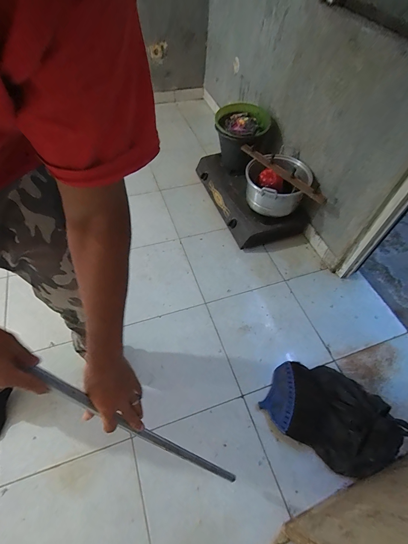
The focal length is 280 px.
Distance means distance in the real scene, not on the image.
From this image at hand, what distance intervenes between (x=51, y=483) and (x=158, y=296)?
71.5 centimetres

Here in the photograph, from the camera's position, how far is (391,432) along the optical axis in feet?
2.572

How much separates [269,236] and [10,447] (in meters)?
1.323

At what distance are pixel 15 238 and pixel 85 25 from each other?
0.418m

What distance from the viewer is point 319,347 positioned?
1.136m

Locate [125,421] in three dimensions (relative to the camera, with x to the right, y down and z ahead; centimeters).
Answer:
(-14.3, 27.4, 51.4)

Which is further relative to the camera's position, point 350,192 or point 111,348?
point 350,192

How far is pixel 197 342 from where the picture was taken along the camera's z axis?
114.1 cm

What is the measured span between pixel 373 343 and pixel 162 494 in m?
0.953

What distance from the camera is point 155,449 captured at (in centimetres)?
91.0

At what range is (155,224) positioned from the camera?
1521 mm

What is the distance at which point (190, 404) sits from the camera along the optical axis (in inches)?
39.46

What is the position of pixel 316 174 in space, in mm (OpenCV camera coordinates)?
(533, -462, 1323)

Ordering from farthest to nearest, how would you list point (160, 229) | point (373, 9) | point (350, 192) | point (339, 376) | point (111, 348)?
point (160, 229), point (350, 192), point (339, 376), point (373, 9), point (111, 348)

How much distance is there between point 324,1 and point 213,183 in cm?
85.1

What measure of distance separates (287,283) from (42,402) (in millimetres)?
1080

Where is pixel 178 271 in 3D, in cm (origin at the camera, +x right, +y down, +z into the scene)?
(-12.2, -0.1, 133.8)

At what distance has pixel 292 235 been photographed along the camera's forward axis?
1449 mm

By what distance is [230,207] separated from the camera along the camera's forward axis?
148.6cm

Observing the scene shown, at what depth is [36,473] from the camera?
0.867m

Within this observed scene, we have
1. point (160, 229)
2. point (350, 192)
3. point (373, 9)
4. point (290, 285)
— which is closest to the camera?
point (373, 9)

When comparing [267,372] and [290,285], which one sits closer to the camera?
[267,372]
